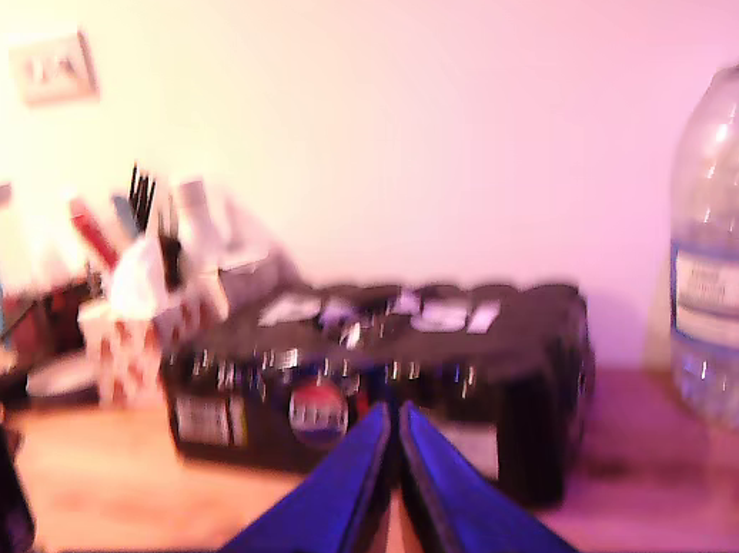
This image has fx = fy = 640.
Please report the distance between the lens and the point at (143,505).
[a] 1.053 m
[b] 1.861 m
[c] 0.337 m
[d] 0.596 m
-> [d]
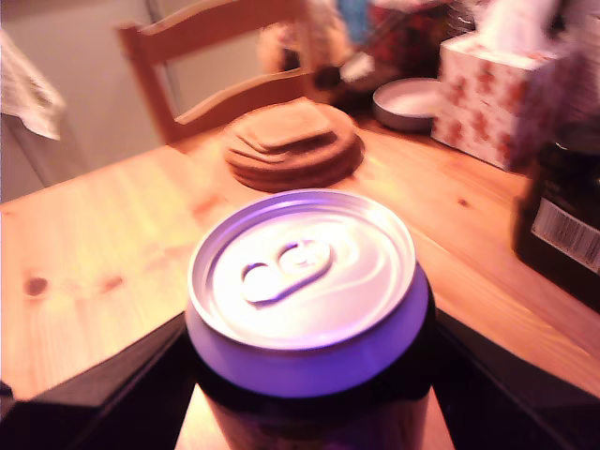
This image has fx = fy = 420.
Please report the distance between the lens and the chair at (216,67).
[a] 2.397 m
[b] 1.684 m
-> [b]
